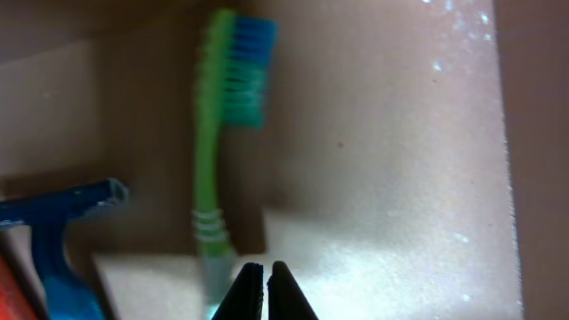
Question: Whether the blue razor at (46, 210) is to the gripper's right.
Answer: No

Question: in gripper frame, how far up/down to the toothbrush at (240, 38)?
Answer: Up: 6.5 centimeters

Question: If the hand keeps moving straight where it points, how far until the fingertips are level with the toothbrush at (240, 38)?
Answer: 2.7 centimeters

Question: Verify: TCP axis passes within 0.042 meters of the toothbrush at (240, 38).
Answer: No

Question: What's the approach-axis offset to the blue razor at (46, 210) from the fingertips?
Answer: 0.6 centimeters

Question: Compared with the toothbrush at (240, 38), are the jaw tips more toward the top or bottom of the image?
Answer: Bottom

